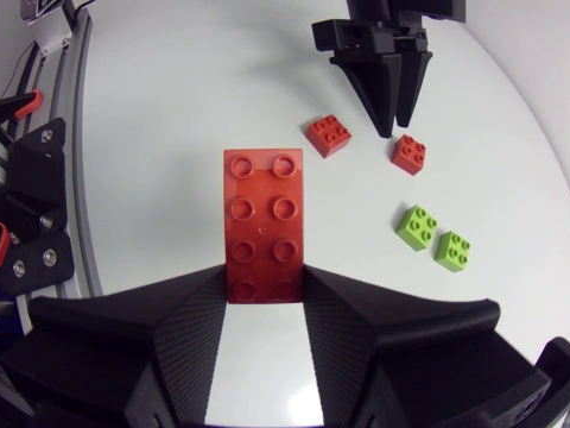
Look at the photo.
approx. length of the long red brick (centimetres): 6
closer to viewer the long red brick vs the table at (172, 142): long red brick
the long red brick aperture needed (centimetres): 3
